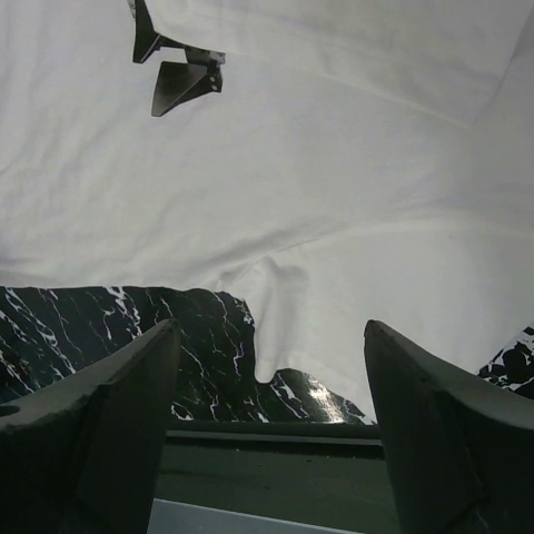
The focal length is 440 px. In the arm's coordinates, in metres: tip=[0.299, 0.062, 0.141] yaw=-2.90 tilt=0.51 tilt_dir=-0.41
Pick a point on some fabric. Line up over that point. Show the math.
Fabric: at (431, 55)
Where the gripper would land: (362, 194)
Gap right in the image ~ 0.024 m
Gap up in the image ~ 0.073 m
Image right, in the arm's axes = (cos(yaw), sin(yaw)) = (cos(-2.90), sin(-2.90)) = (-0.971, -0.239)
Image up, in the arm's axes = (-sin(yaw), cos(yaw)) = (0.239, -0.971)
Move = gap right * image right + gap up * image up = 0.024 * (-0.971, -0.239) + 0.073 * (0.239, -0.971) = (-0.006, -0.077) m
Goal = tip + move = (0.299, 0.062) + (-0.006, -0.077) = (0.293, -0.015) m
Distance to move = sqrt((-0.006)**2 + (-0.077)**2) = 0.077 m
Lined up before the move (within 0.02 m)? 0.077 >= 0.02, so no
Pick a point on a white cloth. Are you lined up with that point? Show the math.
White cloth: at (295, 191)
Where the gripper would land: (362, 194)
Gap right in the image ~ -0.041 m
Gap up in the image ~ -0.005 m
Image right, in the arm's axes = (cos(yaw), sin(yaw)) = (cos(-2.90), sin(-2.90)) = (-0.971, -0.239)
Image up, in the arm's axes = (-sin(yaw), cos(yaw)) = (0.239, -0.971)
Move = gap right * image right + gap up * image up = -0.041 * (-0.971, -0.239) + (-0.005) * (0.239, -0.971) = (0.039, 0.015) m
Goal = tip + move = (0.299, 0.062) + (0.039, 0.015) = (0.338, 0.077) m
Distance to move = sqrt(0.039**2 + 0.015**2) = 0.042 m
Lined up (within 0.02 m)? 0.042 >= 0.02, so no
